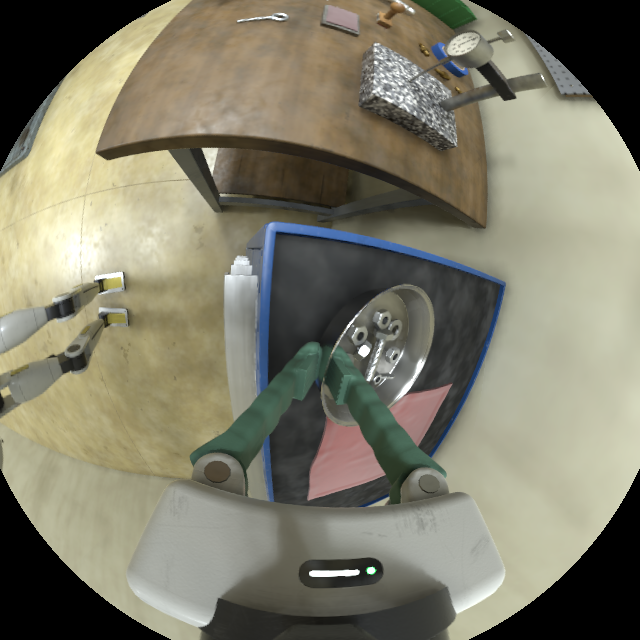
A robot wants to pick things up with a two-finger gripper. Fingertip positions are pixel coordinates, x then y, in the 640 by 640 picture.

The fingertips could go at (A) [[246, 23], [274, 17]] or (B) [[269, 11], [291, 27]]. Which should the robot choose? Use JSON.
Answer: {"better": "B", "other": "finger_hits_object"}

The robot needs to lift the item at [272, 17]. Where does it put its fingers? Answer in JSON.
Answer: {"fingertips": [[266, 15], [288, 24]]}

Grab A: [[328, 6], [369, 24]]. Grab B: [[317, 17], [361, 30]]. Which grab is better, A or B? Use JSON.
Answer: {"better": "B", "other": "slips"}

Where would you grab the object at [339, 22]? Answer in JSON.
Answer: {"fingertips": [[316, 14], [362, 29]]}

